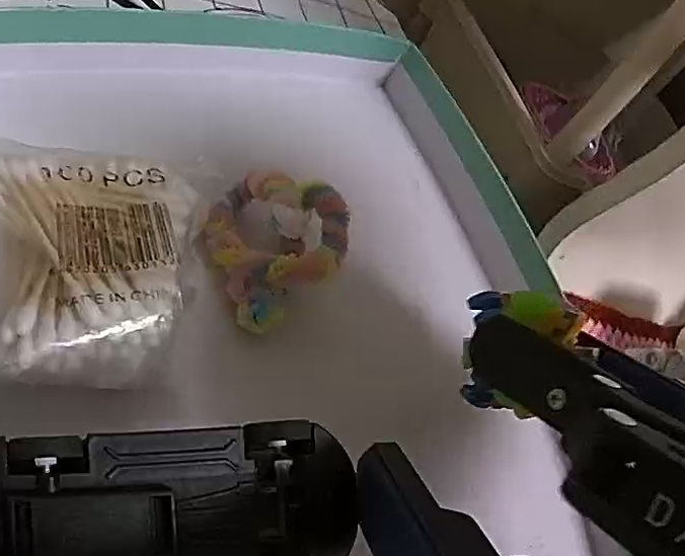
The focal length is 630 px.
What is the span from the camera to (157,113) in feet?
0.759

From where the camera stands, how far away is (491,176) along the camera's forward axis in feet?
0.906

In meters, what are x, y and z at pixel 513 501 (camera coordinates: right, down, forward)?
(0.070, 0.084, 0.225)

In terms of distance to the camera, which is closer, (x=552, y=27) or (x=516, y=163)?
(x=516, y=163)

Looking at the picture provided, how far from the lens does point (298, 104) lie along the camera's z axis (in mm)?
276

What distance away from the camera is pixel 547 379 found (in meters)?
0.150

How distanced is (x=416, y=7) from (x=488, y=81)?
0.139 meters

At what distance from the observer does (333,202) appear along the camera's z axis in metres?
0.205

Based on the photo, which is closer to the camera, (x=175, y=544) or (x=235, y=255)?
(x=175, y=544)

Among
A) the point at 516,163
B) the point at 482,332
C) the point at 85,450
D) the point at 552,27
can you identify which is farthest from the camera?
the point at 552,27

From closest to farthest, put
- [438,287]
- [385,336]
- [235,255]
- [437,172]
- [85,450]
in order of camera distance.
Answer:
[85,450]
[235,255]
[385,336]
[438,287]
[437,172]

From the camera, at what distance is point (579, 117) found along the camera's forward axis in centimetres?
34.0

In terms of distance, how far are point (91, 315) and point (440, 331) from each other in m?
0.145

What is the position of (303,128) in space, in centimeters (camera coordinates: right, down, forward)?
(-1.6, -6.6, 26.9)

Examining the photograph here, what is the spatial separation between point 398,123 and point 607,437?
0.752 feet

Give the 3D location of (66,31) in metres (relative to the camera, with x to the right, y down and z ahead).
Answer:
(-0.100, -0.096, 0.207)

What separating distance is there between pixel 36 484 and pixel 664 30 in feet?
1.127

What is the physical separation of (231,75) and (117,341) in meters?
0.159

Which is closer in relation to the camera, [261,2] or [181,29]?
[181,29]

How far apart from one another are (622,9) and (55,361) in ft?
1.968

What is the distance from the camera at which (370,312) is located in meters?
0.233

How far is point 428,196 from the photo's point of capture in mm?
288

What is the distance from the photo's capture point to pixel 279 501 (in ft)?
0.353
